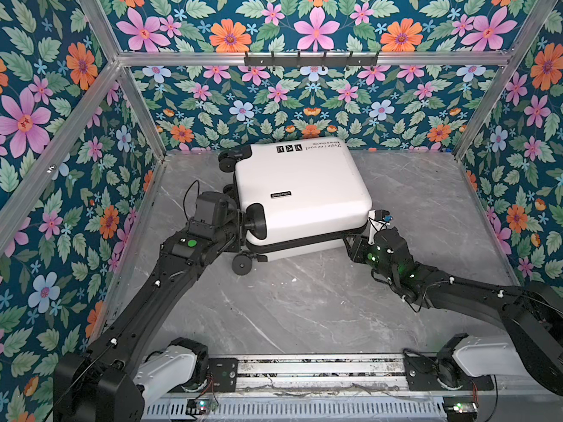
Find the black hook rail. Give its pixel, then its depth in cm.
(272, 61), 93.3 cm
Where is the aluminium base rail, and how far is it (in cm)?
(285, 374), 76.1 cm
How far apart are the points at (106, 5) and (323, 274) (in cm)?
95.4
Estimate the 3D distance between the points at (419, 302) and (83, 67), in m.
1.004
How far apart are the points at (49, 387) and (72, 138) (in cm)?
57.7
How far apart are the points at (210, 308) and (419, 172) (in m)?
0.850
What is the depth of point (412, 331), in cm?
81.7
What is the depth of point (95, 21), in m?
0.843
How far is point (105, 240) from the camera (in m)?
0.933
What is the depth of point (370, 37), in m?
0.914
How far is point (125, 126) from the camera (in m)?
1.034
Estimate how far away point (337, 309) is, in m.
0.856
